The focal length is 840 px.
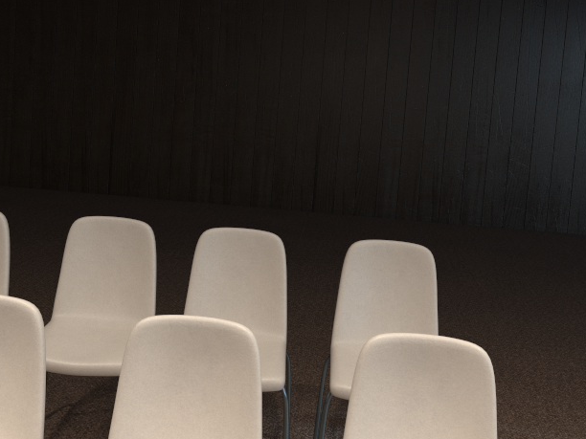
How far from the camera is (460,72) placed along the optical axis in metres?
8.32

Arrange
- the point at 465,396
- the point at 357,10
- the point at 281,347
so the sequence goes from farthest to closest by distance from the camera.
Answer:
the point at 357,10 → the point at 281,347 → the point at 465,396

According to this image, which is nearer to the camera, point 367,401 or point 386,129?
point 367,401

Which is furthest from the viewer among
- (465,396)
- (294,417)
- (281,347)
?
(294,417)

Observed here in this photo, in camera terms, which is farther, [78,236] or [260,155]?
[260,155]

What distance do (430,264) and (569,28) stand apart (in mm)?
5553

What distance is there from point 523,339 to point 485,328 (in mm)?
243

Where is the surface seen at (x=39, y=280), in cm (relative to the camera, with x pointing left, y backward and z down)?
(169, -564, 41)

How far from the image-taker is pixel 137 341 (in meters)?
2.37

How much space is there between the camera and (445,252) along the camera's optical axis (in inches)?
289

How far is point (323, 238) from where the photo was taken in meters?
7.52

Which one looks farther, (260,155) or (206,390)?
(260,155)

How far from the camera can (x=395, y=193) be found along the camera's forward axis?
8.60m

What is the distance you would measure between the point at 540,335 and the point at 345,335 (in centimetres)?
228

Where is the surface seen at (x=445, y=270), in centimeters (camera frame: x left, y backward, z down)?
(-121, -676, 39)

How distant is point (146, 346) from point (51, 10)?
6.86 m

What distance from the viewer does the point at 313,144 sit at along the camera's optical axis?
8.54 m

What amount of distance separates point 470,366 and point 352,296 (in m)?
1.18

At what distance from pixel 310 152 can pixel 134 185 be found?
1.87 metres

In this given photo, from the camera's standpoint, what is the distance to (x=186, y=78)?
27.8ft

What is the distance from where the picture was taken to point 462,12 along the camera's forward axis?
8.20 meters

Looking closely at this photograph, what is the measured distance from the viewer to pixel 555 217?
28.1 feet

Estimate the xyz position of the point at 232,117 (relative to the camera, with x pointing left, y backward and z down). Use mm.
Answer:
(623, -8530, -1049)
